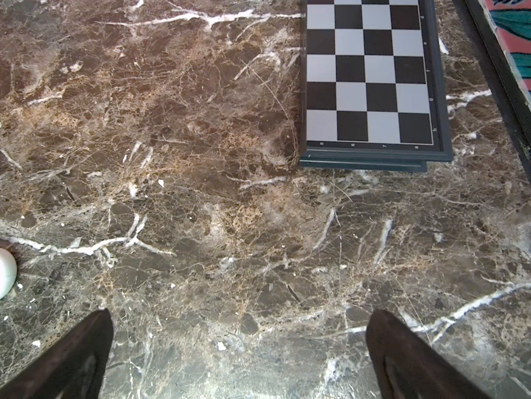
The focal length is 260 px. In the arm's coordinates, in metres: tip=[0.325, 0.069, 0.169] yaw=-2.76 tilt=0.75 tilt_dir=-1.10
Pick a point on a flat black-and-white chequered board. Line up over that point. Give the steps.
Flat black-and-white chequered board: pixel (366, 45)
Going straight down, the gripper lands at: (249, 282)
Gap right in the picture: about 0.119 m
Gap up in the picture: about 0.206 m
Picture right, in the arm's axes = (cos(yaw), sin(yaw)) = (cos(-2.76), sin(-2.76)) = (-0.928, -0.372)
Picture up, in the arm's axes = (-sin(yaw), cos(yaw)) = (0.372, -0.928)
Move = gap right * picture right + gap up * picture up = 0.119 * (-0.928, -0.372) + 0.206 * (0.372, -0.928) = (-0.034, -0.235) m
New position = tip + move = (0.325, 0.069) + (-0.034, -0.235) = (0.291, -0.166) m
Distance to move = sqrt((-0.034)^2 + (-0.235)^2) = 0.237 m
Lined up to begin with (within 0.02 m)? 0.237 >= 0.02, so no
